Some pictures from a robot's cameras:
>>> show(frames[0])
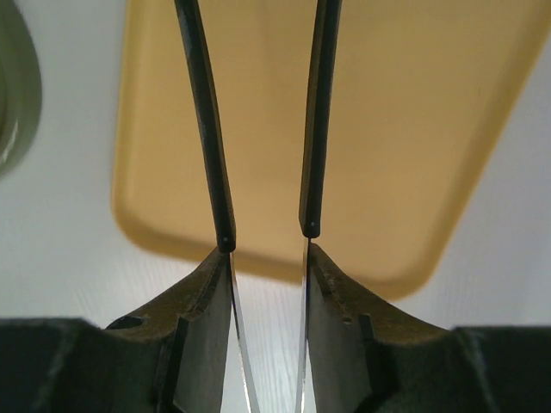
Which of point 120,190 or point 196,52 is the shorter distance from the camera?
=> point 196,52
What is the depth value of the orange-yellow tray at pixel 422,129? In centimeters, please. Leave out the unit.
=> 22.8
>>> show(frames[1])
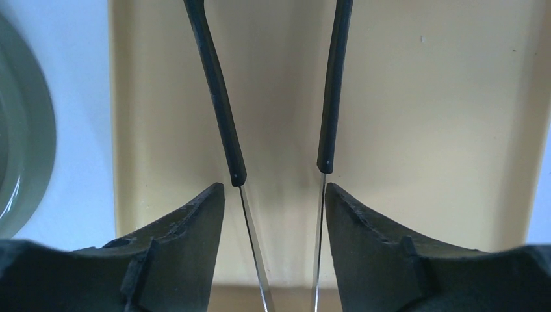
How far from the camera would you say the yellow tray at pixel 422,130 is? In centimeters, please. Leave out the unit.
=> 15.3
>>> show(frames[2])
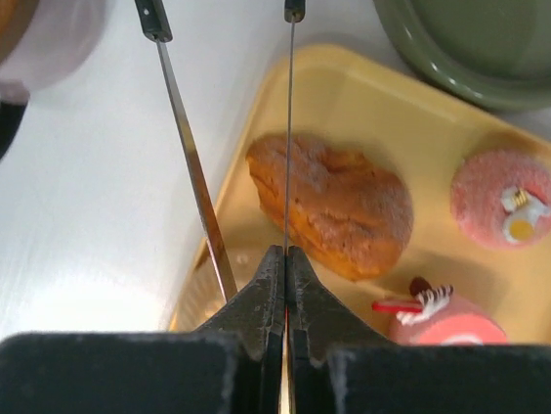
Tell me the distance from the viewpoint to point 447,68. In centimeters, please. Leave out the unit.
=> 21.1
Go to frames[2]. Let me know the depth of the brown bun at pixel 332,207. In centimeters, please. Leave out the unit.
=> 20.9
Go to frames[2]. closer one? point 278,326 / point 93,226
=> point 278,326
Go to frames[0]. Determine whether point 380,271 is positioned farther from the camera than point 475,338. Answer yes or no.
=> yes
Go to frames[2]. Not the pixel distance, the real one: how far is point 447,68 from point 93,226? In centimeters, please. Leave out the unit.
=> 20.1
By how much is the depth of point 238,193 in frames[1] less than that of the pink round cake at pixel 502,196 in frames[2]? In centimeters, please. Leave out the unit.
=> 4.9
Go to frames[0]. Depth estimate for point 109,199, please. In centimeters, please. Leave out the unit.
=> 25.1
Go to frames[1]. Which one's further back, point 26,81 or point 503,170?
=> point 503,170
